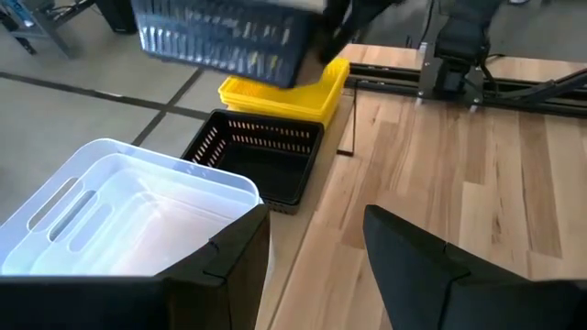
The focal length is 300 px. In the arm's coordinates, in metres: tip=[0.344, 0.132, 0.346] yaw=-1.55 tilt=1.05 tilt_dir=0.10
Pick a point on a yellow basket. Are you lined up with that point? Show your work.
Yellow basket: pixel (292, 106)
Spot straight below the gripper: below the picture
Offset right in the picture ≈ -0.035 m
Offset up in the picture ≈ 0.241 m
Picture right, in the arm's axes = (cos(yaw), sin(yaw)) = (cos(-1.55), sin(-1.55)) = (0.021, -1.000)
Picture up, in the arm's axes = (-sin(yaw), cos(yaw)) = (1.000, 0.021)
Move = offset right × picture right + offset up × picture up = -0.035 × (0.021, -1.000) + 0.241 × (1.000, 0.021) = (0.240, 0.040) m
New position = tip + move = (0.344, 0.132) + (0.240, 0.040) = (0.584, 0.172) m
Distance to move = √(0.240² + 0.040²) = 0.243 m
Lined up (within 0.02 m)? 0.243 ≥ 0.02, so no
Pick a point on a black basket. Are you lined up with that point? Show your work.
Black basket: pixel (261, 147)
Spot straight below the gripper: below the picture
Offset right in the picture ≈ -0.088 m
Offset up in the picture ≈ 0.236 m
Picture right, in the arm's axes = (cos(yaw), sin(yaw)) = (cos(-1.55), sin(-1.55)) = (0.021, -1.000)
Picture up, in the arm's axes = (-sin(yaw), cos(yaw)) = (1.000, 0.021)
Move = offset right × picture right + offset up × picture up = -0.088 × (0.021, -1.000) + 0.236 × (1.000, 0.021) = (0.234, 0.093) m
New position = tip + move = (0.344, 0.132) + (0.234, 0.093) = (0.578, 0.225) m
Distance to move = √(0.234² + 0.093²) = 0.252 m
Lined up (within 0.02 m)? 0.252 ≥ 0.02, so no
